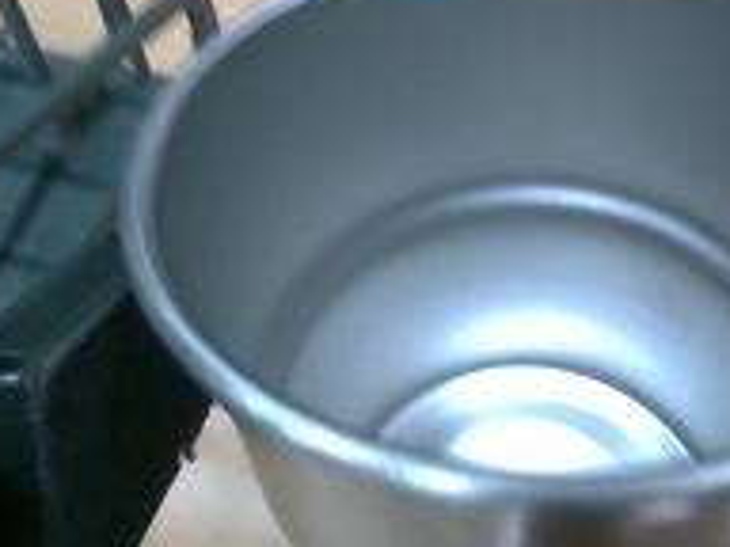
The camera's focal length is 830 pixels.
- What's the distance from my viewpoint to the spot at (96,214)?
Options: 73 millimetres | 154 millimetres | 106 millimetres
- 154 millimetres
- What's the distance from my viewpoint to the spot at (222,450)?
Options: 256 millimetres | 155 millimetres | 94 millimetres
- 155 millimetres
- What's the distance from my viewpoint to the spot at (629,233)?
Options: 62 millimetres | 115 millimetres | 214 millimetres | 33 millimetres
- 115 millimetres
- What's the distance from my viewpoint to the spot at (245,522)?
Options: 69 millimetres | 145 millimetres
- 145 millimetres
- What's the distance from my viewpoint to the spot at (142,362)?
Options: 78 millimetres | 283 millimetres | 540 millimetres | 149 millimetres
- 78 millimetres
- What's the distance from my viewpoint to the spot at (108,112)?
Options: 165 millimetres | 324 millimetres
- 165 millimetres
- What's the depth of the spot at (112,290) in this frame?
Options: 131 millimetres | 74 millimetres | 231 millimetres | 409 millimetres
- 74 millimetres
